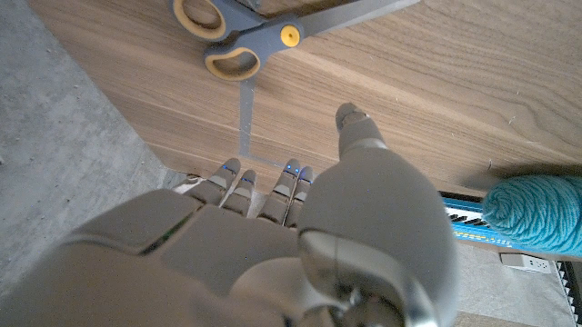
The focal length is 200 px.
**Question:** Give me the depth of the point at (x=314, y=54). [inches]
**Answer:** 7.7 in

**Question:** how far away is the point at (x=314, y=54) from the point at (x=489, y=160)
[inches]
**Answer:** 11.8 in

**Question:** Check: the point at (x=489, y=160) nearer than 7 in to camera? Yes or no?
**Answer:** no

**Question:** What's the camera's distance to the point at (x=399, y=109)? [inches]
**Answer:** 9.4 in

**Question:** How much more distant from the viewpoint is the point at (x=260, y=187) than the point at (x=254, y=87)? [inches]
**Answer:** 14.5 in

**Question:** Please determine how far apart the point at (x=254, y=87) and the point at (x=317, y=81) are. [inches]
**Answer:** 3.1 in

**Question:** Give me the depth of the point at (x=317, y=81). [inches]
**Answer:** 8.7 in

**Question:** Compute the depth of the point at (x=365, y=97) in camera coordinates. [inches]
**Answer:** 9.1 in

